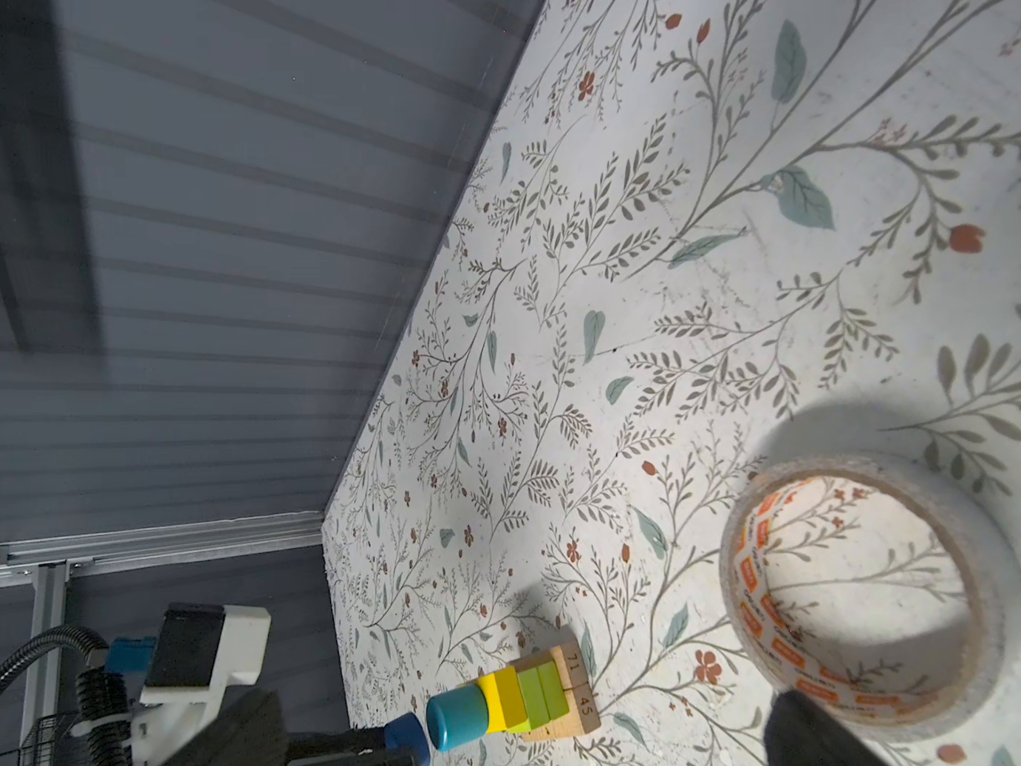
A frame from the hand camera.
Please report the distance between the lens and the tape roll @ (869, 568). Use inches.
7

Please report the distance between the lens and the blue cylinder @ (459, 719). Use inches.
12

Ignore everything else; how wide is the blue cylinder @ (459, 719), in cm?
4

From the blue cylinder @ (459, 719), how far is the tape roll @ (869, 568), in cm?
23

